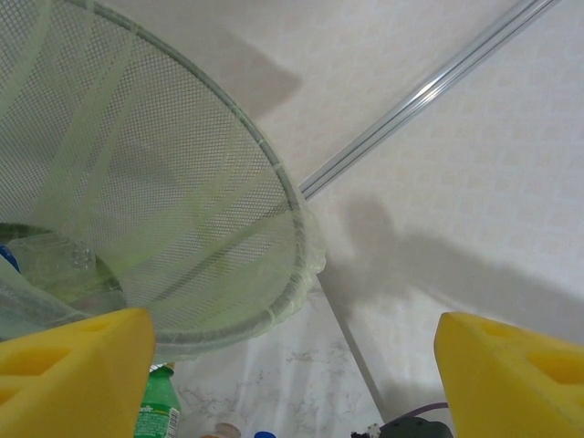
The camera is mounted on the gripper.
The point at (121,148) and the green bottle near (157,411) are twenty-six centimetres apart.
The distance from the camera to the green bottle near (157,411) comes out to thirty-five centimetres.
Going straight from the point at (431,69) to the point at (363,358) covers sixty-three centimetres.
The image puts the point at (125,337) at a depth of eight centimetres.
The point at (121,148) appears at a camera distance of thirty-three centimetres.
